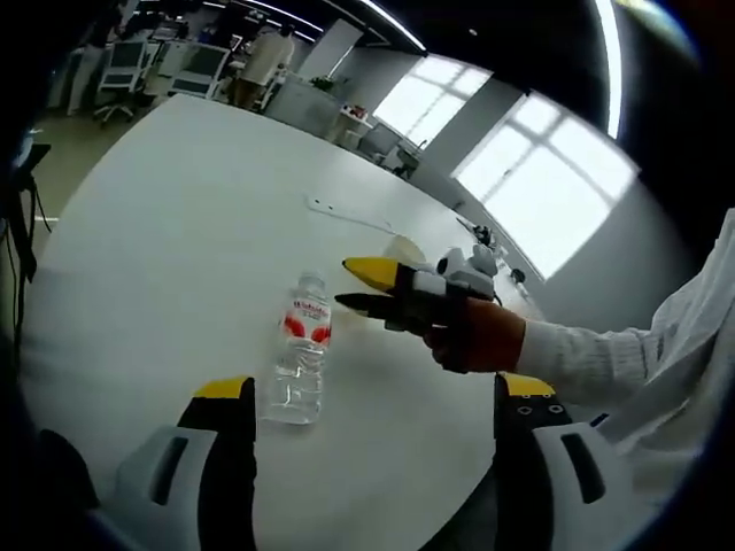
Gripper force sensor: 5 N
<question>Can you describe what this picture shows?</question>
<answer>A fisheye view from a gripper shows a clear plastic bottle on a white table in an office, with a person's hand holding another yellow-tipped gripper beside it.</answer>
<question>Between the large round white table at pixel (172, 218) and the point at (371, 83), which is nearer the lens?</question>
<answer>The large round white table at pixel (172, 218).</answer>
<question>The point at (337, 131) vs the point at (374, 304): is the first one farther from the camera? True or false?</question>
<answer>True.</answer>
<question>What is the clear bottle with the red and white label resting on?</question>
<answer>The bottle is on the white table.</answer>
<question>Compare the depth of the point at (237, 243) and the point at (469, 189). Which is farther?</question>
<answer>The point at (469, 189).</answer>
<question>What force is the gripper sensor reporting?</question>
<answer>5 N</answer>
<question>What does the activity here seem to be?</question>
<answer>Picking up an object with a gripper</answer>
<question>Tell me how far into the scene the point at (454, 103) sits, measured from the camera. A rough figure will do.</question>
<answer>Roughly 2.8 meters.</answer>
